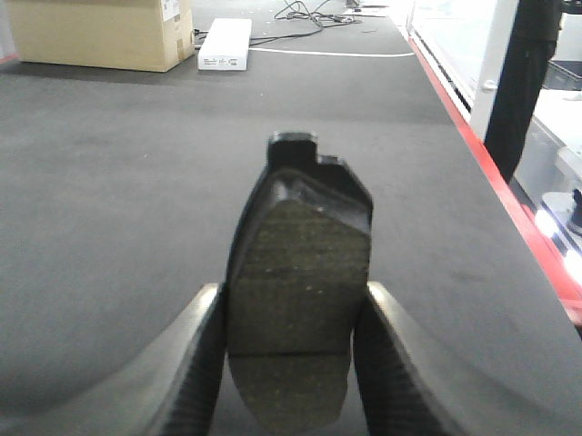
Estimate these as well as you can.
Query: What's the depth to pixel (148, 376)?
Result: 2.9in.
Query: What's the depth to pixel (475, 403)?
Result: 2.6in.
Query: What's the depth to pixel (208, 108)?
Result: 40.0in.
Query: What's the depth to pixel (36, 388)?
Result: 15.9in.
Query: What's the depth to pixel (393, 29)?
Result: 73.2in.
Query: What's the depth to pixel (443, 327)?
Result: 18.3in.
